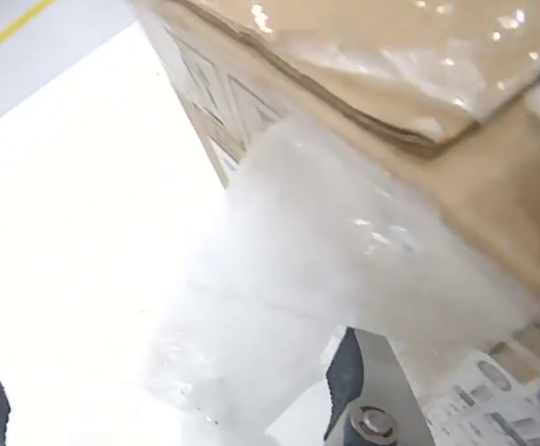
From this vantage point, how far off is the spot at pixel (415, 20)?

About 8.1 centimetres.

need distance the spot at pixel (55, 129) to the spot at pixel (204, 178)

Close to 18.1 centimetres.

whats closer to the camera the spot at pixel (55, 129) or the spot at pixel (357, 441)

Closer: the spot at pixel (357, 441)

Find the distance between the spot at pixel (204, 178) and the camera.

Close to 28.9 centimetres.

